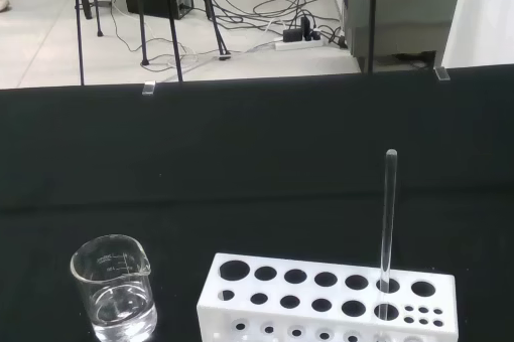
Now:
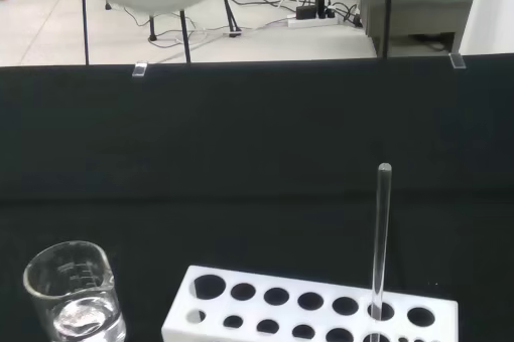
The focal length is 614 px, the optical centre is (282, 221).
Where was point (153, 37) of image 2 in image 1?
[145, 62]
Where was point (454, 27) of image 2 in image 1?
[434, 46]
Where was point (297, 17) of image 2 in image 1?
[284, 40]
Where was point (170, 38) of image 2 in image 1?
[162, 63]
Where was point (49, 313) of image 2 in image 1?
[91, 299]
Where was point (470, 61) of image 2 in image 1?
[452, 74]
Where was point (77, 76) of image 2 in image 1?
[89, 95]
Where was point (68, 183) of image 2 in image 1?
[92, 191]
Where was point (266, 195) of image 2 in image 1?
[275, 196]
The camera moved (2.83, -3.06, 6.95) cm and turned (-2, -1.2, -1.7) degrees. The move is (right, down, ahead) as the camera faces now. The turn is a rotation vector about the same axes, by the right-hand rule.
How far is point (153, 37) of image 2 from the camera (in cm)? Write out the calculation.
Match in image 1: (145, 62)
Lens distortion: small
Without the rotation = (145, 62) rotated by (2, 1.2, 1.7) degrees = (162, 36)
Shift in x = 162 − 153 = 9 px, too small to triangulate
Estimated depth ≈ 262.6 cm
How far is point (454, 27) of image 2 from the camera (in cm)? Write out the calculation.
Match in image 1: (434, 46)
Lens distortion: small
Without the rotation = (434, 46) rotated by (2, 1.2, 1.7) degrees = (455, 26)
Shift in x = 455 − 454 = 1 px, too small to triangulate
Estimated depth ≈ 231.3 cm
